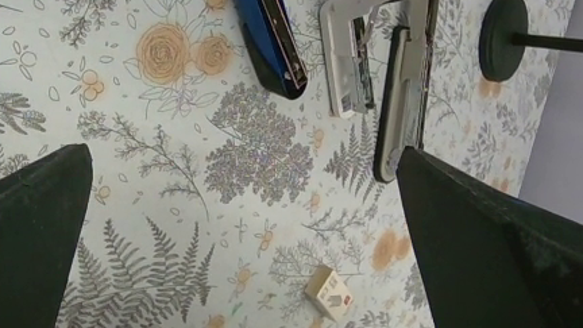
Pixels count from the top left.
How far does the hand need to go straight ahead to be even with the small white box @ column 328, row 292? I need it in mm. Roughly 90 mm
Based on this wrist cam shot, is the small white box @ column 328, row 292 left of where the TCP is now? No
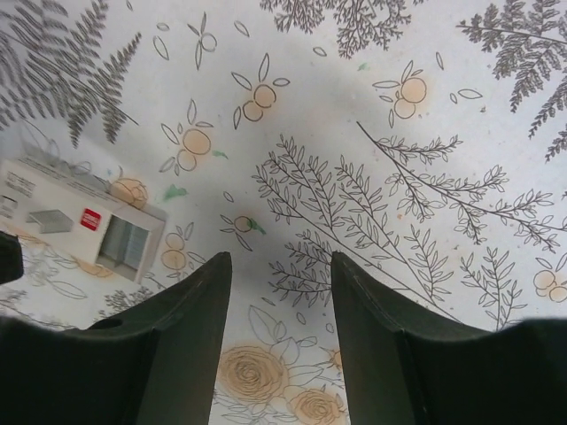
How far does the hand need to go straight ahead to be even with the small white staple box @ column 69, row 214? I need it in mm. Roughly 19 mm
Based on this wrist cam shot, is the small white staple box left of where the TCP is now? Yes
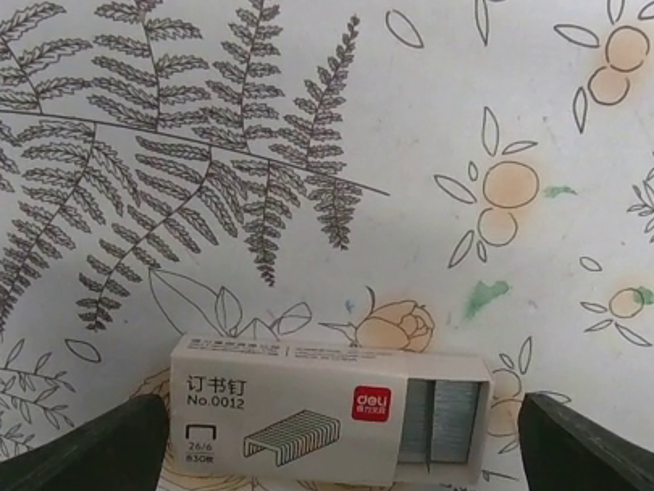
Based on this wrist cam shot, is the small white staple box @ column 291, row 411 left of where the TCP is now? Yes
